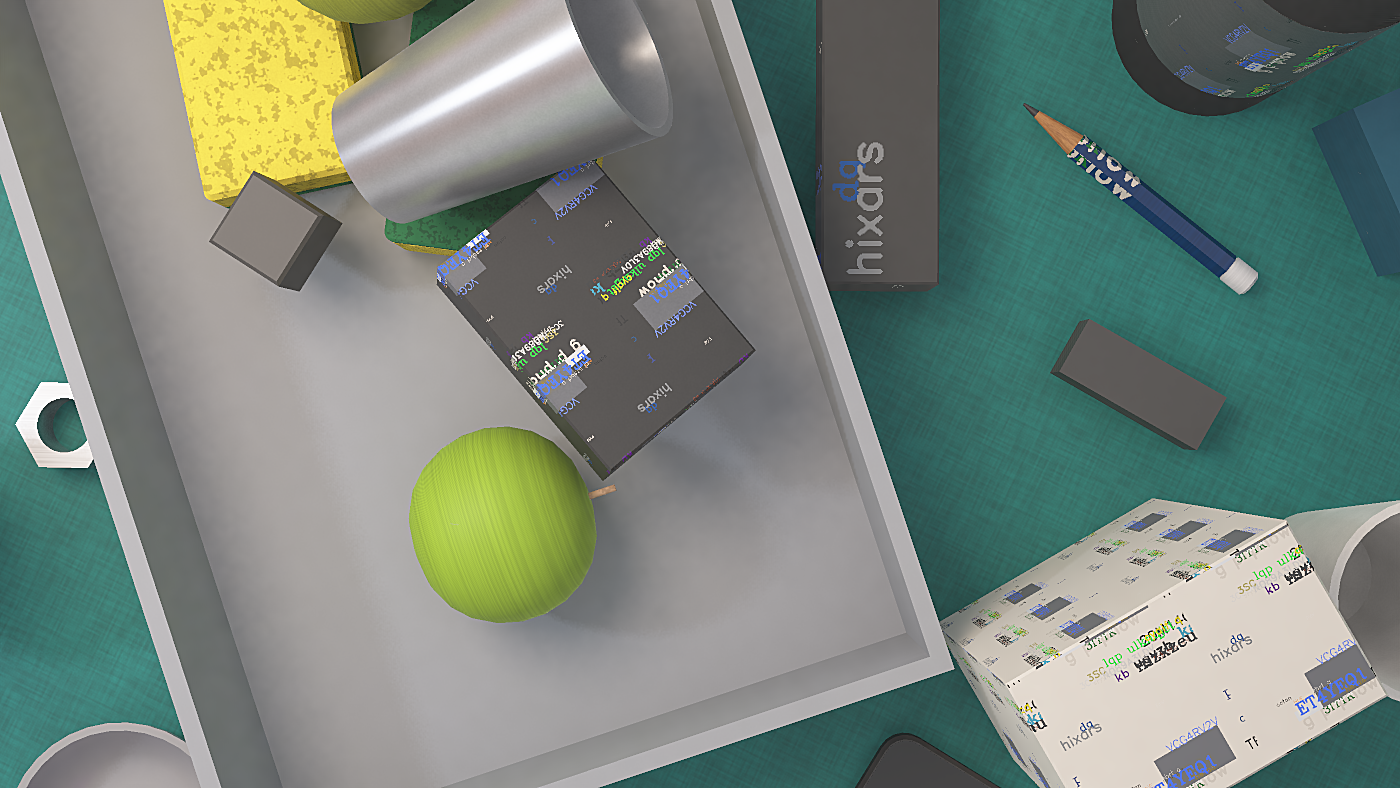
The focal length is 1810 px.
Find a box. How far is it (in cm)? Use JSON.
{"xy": [593, 315], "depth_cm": 62.6}
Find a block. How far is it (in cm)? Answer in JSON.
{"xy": [275, 232], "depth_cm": 64.2}
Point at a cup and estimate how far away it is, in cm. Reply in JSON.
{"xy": [501, 102], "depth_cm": 58.8}
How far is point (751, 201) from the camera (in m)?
0.701
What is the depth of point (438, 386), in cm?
70.0
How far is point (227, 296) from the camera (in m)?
0.700
